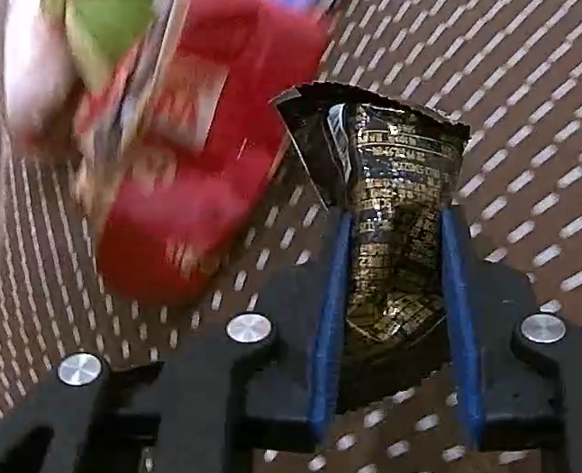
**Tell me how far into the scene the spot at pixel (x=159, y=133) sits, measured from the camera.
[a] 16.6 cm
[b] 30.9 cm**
a

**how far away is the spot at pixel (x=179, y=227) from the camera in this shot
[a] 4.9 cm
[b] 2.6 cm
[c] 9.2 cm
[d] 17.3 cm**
d

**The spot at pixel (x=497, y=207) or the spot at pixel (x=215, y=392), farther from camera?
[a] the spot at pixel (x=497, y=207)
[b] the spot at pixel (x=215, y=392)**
a

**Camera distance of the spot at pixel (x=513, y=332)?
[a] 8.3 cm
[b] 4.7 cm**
a

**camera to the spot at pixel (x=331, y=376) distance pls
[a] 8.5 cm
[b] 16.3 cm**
a

